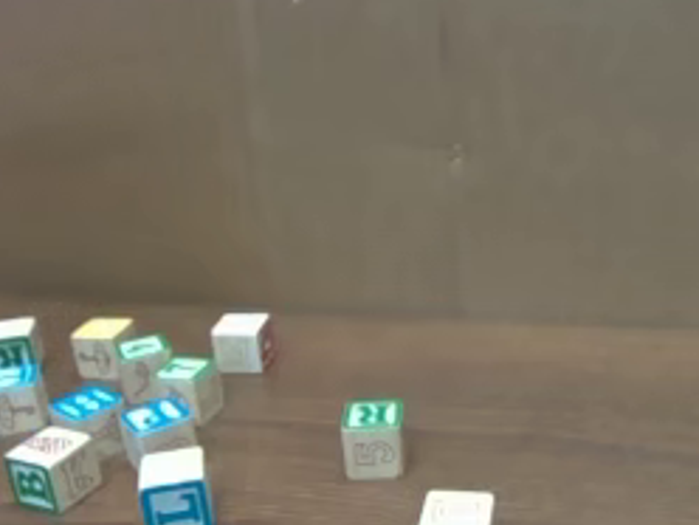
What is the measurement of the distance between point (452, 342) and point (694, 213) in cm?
17.9

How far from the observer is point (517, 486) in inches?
17.38

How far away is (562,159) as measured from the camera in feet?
1.932

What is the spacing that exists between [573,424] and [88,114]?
431 mm

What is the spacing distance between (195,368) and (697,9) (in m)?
0.358

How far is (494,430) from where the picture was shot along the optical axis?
1.624ft

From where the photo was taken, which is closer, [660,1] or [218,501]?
[218,501]

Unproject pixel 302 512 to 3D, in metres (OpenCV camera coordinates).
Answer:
(-0.022, 0.122, 0.442)

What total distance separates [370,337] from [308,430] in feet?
0.425

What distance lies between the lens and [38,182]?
0.758 metres

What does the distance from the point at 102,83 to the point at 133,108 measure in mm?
29

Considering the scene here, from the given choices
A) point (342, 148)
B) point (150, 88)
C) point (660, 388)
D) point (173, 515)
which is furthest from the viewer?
point (150, 88)

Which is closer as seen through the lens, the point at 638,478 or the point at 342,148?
the point at 638,478

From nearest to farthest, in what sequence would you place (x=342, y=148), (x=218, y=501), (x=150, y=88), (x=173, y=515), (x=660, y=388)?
(x=173, y=515)
(x=218, y=501)
(x=660, y=388)
(x=342, y=148)
(x=150, y=88)

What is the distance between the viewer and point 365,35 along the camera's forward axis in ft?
2.000

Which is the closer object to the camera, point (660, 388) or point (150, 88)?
point (660, 388)

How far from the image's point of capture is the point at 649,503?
1.362ft

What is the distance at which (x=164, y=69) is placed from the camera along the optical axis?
67.5 cm

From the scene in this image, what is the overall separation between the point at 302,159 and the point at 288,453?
0.235 meters

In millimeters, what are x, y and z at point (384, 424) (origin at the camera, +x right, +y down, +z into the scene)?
(18, 81, 454)

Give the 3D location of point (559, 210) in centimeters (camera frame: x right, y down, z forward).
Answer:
(14.0, -3.4, 60.1)

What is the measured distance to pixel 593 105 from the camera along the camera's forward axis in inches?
22.47

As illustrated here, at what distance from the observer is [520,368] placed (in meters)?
0.564
